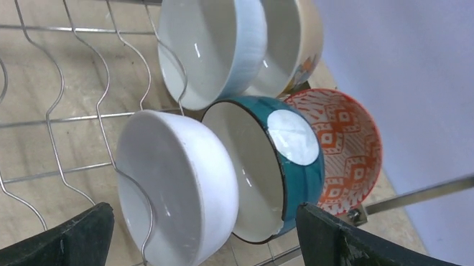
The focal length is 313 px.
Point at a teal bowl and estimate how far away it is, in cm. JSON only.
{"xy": [264, 168], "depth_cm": 23.3}
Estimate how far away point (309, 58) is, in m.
0.279
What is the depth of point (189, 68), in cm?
30.3
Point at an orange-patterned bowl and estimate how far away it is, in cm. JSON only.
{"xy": [342, 147], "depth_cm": 31.9}
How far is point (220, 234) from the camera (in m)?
0.192
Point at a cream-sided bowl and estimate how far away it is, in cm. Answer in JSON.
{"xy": [295, 39], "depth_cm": 27.1}
